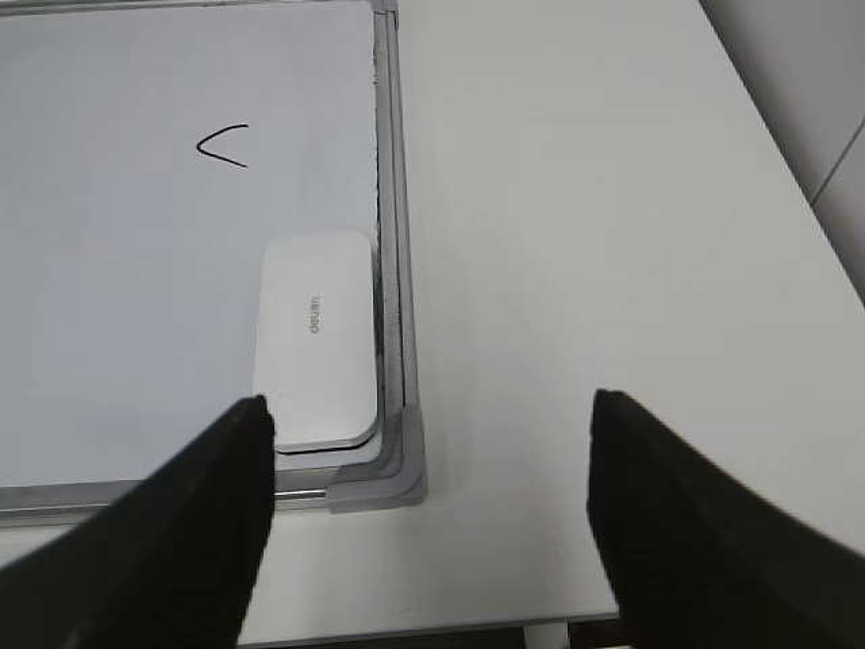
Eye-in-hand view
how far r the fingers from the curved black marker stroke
0.409 meters.
